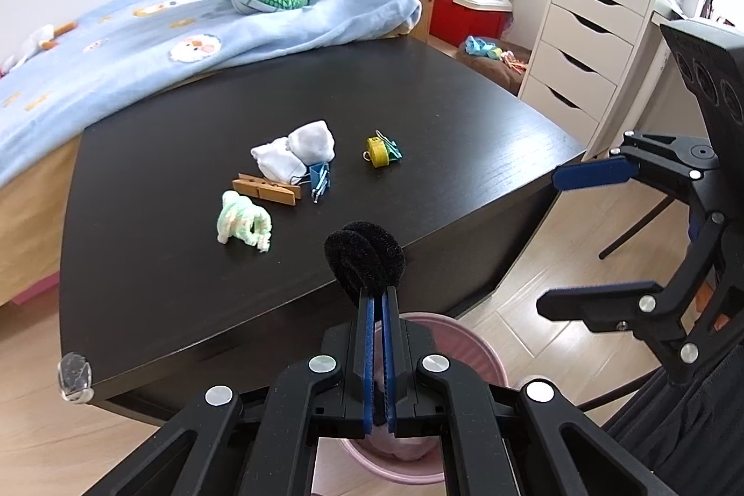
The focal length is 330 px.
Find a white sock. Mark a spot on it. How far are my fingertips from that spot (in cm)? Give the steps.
Where the fingertips would meet: at (377, 304), depth: about 13.1 cm
White sock: at (279, 165), depth: about 26.0 cm
Forward = object depth - fingertip depth = 26.0 - 13.1 = 12.9 cm
Right of the fingertips: about -8.0 cm
Down from the fingertips: about -7.8 cm
Total distance = sqrt(forward^2 + right^2 + down^2) = sqrt(12.9^2 + (-8.0)^2 + (-7.8)^2) = 17.1 cm
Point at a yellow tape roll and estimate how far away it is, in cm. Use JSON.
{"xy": [377, 155], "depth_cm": 28.6}
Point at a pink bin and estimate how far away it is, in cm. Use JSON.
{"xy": [452, 337], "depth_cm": 40.3}
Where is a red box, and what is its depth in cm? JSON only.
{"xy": [452, 21], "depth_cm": 147.7}
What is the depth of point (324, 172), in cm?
26.4
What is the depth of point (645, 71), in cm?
71.1
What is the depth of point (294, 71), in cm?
43.0
